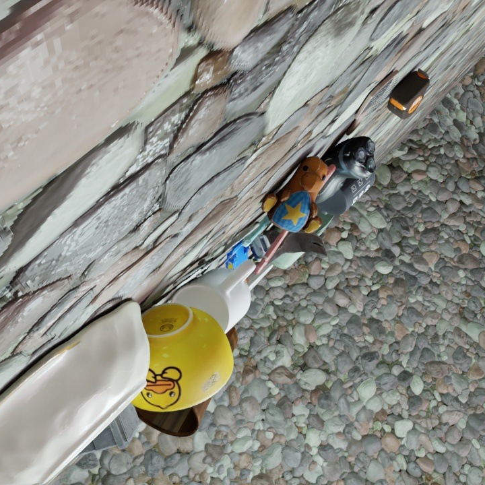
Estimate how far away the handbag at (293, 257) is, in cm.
107.4
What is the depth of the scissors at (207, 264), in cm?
67.4
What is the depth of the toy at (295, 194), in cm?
70.6
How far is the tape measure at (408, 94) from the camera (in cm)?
87.7
